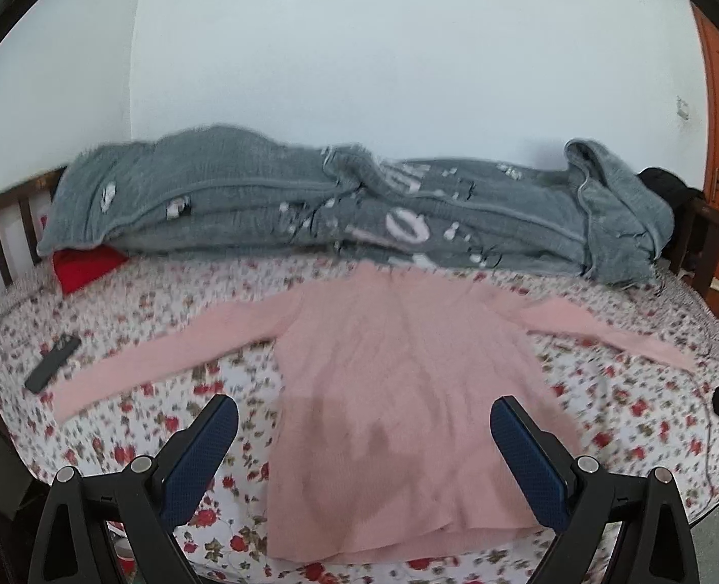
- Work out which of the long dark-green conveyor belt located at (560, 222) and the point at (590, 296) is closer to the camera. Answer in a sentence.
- I can't answer that: there isn't a long dark-green conveyor belt in the photo.
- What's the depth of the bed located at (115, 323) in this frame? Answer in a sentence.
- From where the picture was taken, the bed located at (115, 323) is about 448 millimetres away.
